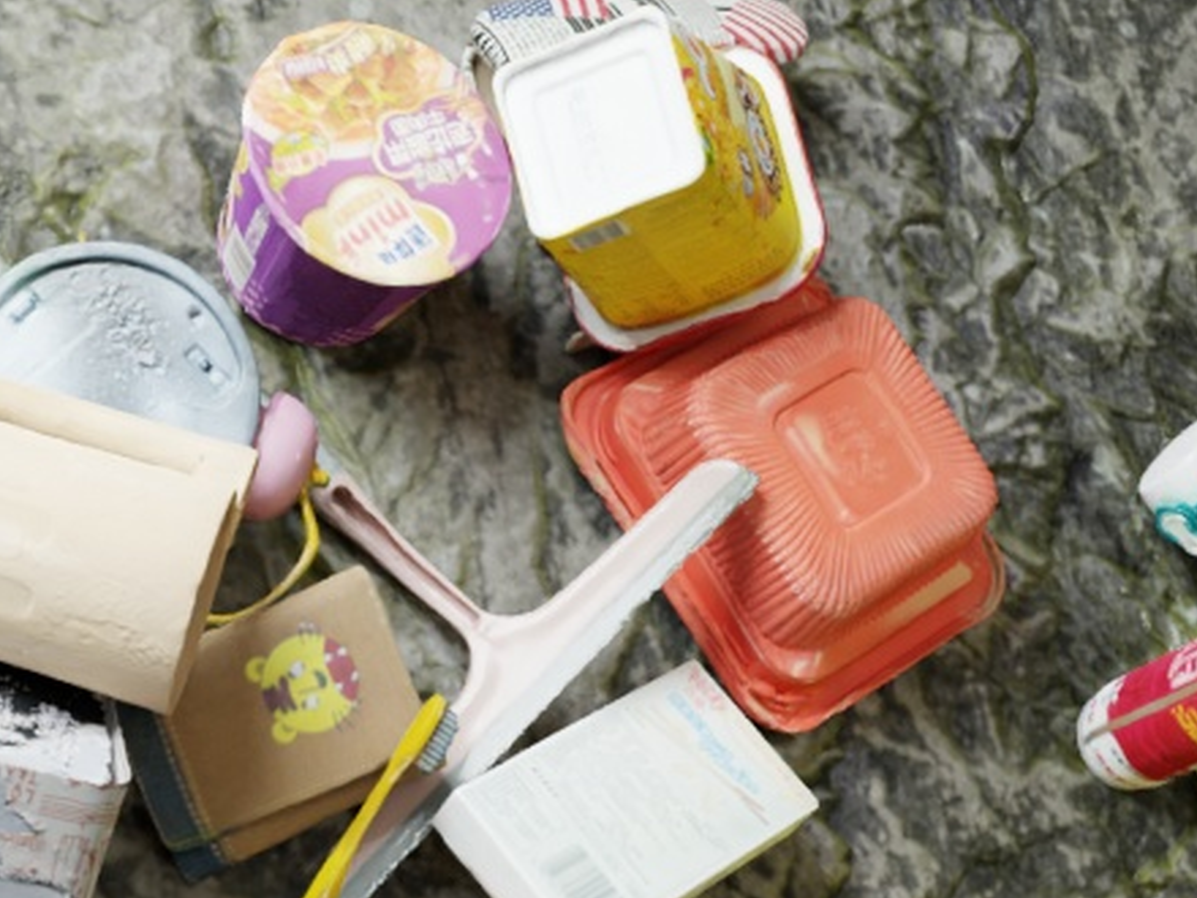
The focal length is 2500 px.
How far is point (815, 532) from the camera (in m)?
1.056
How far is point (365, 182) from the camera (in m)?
0.971
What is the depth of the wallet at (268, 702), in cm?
96.3
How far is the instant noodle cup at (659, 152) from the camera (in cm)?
102.4
